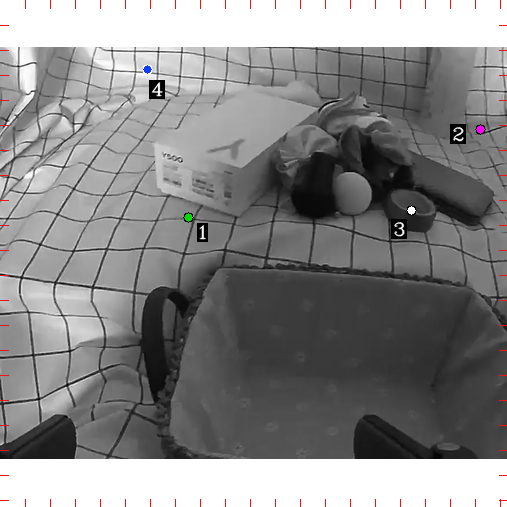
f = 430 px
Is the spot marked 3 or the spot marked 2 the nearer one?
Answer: Looks like the spot marked 3.
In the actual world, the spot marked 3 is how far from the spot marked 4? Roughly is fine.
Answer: Approximately 43 cm.
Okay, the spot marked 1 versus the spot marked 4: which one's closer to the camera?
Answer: The spot marked 1 is closest.
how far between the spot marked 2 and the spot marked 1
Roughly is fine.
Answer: Somewhere around 48 cm.
